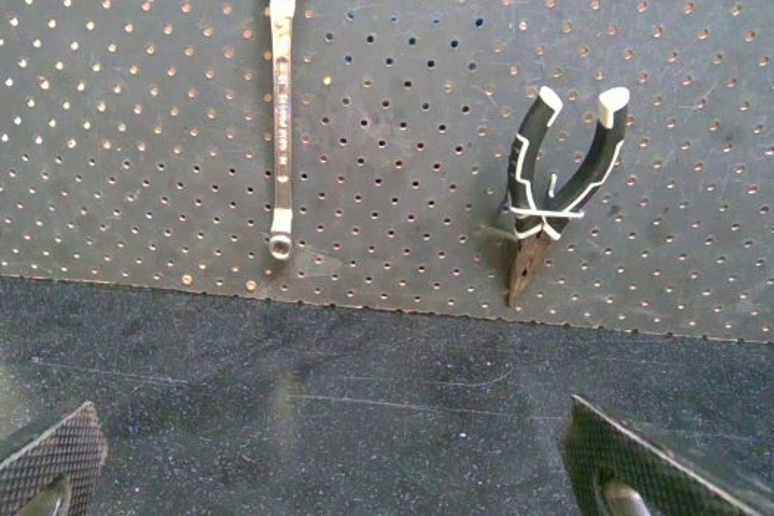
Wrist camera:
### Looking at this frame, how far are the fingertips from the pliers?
25.3 centimetres

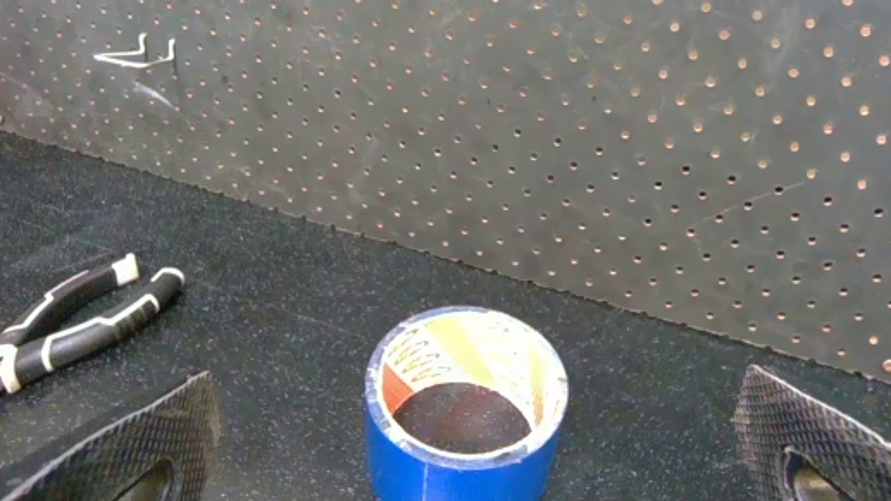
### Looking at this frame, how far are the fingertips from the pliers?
29.2 centimetres

